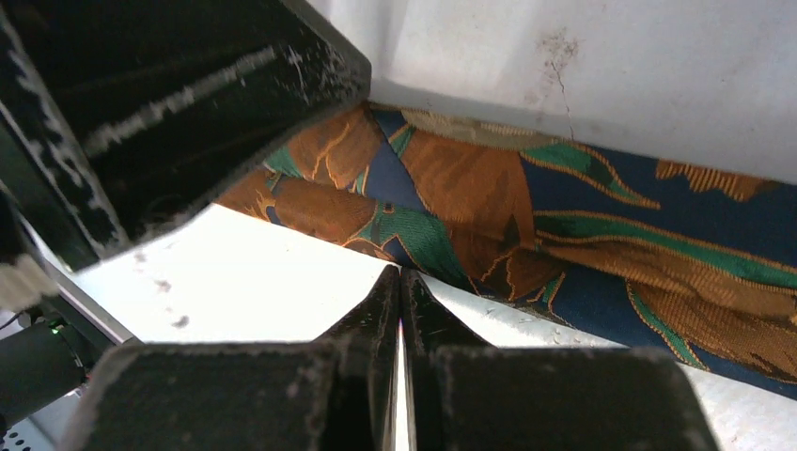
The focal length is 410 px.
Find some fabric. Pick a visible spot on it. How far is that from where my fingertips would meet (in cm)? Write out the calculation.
Where the fingertips would meet: at (400, 274), depth ≈ 14.9 cm
Fabric: at (634, 246), depth ≈ 9.8 cm
Forward = object depth - fingertip depth = 9.8 - 14.9 = -5.1 cm
Right of the fingertips ≈ 5.7 cm
Down from the fingertips ≈ -1.3 cm
Straight-line distance = √(forward² + right² + down²) = √((-5.1)² + 5.7² + (-1.3)²) = 7.8 cm
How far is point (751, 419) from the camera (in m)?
0.111
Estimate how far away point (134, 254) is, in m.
0.250
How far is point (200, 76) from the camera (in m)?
0.078
